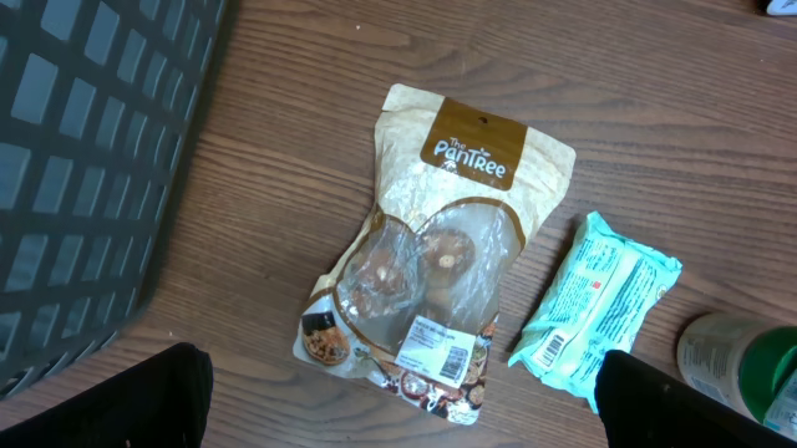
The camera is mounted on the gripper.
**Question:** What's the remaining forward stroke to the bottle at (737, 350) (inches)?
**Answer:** Looks like 4.9in.

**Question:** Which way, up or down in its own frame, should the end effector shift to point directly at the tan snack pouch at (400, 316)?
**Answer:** The gripper should go down.

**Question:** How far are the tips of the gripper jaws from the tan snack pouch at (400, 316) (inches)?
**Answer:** About 7.5in straight-line.

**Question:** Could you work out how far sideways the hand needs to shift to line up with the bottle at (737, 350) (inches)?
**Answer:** My estimate is 8.5in right.

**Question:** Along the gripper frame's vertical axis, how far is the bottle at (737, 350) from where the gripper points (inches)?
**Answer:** Move 4.4in down.

